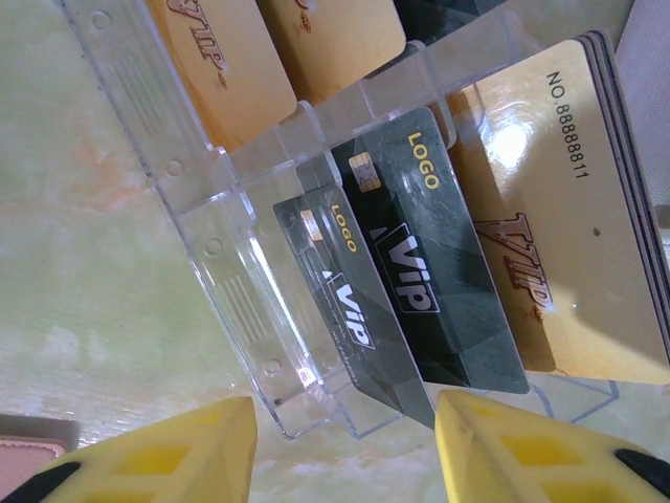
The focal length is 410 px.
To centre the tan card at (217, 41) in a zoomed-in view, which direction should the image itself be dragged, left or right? right
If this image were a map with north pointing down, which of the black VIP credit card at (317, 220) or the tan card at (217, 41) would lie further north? the black VIP credit card
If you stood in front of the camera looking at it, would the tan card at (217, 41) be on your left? no
